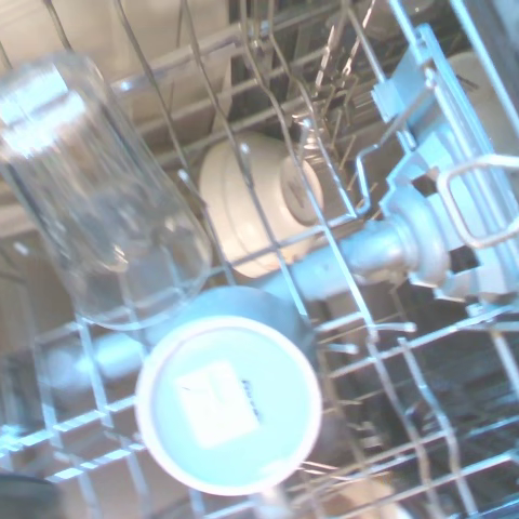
Give the depth of the white barcode sticker located at (214, 399) relative to the camera.
1) 48 cm
2) 84 cm
3) 27 cm
Answer:
3)
Please work out how wide the white barcode sticker located at (214, 399) is.
1) 6 cm
2) 4 cm
3) 8 cm
4) 3 cm
Answer:
4)
